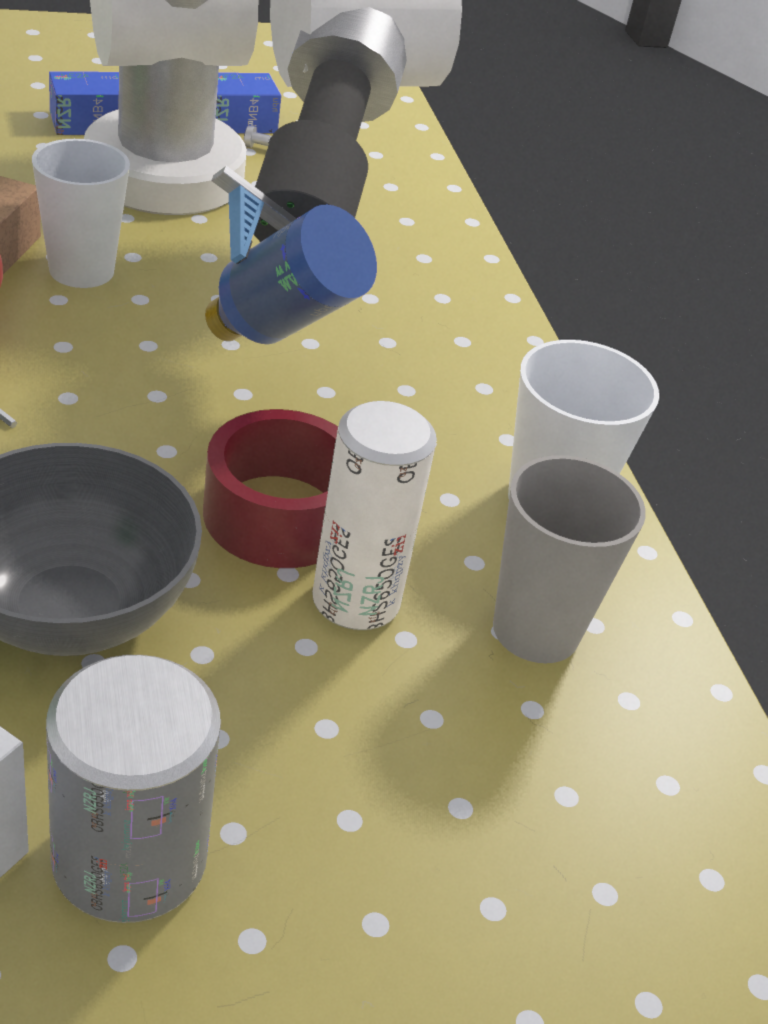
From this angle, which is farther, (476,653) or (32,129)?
(32,129)

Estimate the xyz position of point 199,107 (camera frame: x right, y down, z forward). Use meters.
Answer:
(-0.149, -0.327, 1.076)

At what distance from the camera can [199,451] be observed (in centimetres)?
88.1

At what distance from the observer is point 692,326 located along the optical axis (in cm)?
256.2

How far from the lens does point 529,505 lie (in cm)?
77.0

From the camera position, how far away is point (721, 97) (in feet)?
11.233

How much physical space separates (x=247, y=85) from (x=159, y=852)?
832 mm

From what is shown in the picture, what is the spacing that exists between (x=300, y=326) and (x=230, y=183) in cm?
10.1

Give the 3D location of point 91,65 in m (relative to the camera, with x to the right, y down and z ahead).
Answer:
(-0.283, -0.432, 1.289)

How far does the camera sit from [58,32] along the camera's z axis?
4.377ft

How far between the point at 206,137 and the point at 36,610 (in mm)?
511

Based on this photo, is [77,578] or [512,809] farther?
[77,578]

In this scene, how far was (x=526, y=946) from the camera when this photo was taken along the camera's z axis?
641 mm

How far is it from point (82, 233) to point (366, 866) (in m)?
0.529

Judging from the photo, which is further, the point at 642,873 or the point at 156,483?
the point at 156,483

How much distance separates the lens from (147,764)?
55.4 cm

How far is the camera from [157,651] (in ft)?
2.449

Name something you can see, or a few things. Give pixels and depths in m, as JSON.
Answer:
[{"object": "can", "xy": [372, 513], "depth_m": 0.716}, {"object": "bowl", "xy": [89, 546], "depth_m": 0.789}]
